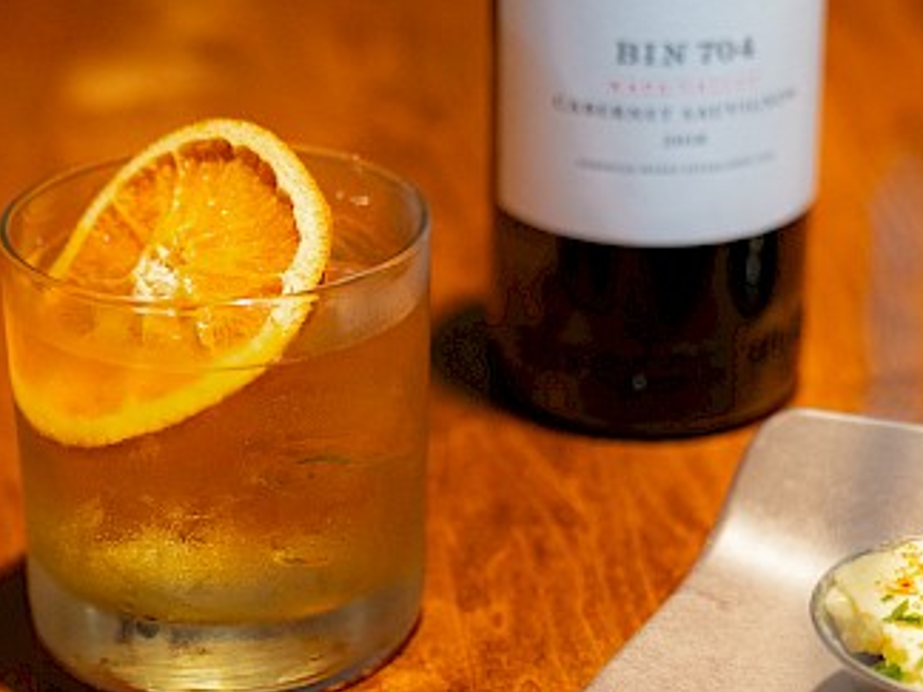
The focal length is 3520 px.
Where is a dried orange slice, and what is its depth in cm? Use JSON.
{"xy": [175, 286], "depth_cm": 69.2}
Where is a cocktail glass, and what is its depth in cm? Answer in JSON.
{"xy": [235, 476], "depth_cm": 68.8}
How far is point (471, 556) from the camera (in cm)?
76.8
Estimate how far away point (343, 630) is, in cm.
70.8
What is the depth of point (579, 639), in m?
0.73
